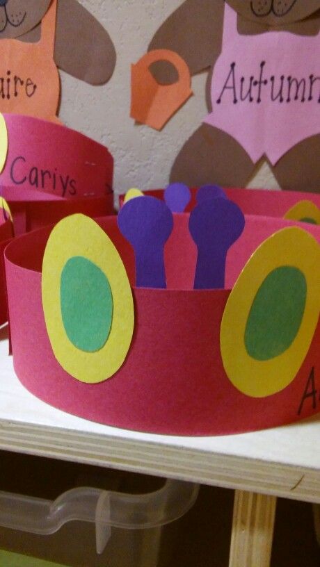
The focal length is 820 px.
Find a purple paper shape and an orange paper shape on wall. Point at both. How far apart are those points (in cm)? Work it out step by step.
Purple paper shape: at (147, 237), depth: about 53.0 cm
Orange paper shape on wall: at (156, 94), depth: about 72.8 cm
Offset across the image: about 13.9 cm
Depth offset = 72.8 - 53.0 = 19.8 cm
Straight-line distance = sqrt(offset across the image^2 + depth offset^2) = sqrt(13.9^2 + 19.8^2) = 24.2 cm
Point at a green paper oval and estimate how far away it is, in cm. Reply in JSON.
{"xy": [276, 313], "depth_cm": 42.5}
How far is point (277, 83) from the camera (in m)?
0.694
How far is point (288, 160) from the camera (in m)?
0.712
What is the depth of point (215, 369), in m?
0.426
